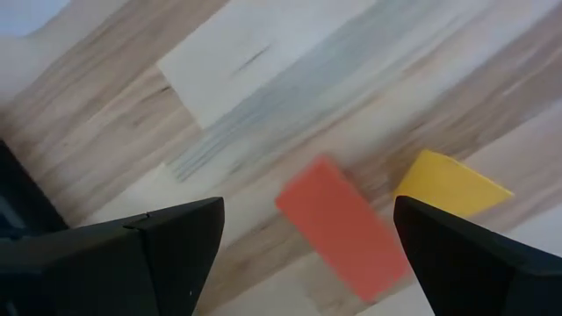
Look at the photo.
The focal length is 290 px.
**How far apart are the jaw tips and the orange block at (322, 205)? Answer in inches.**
1.0

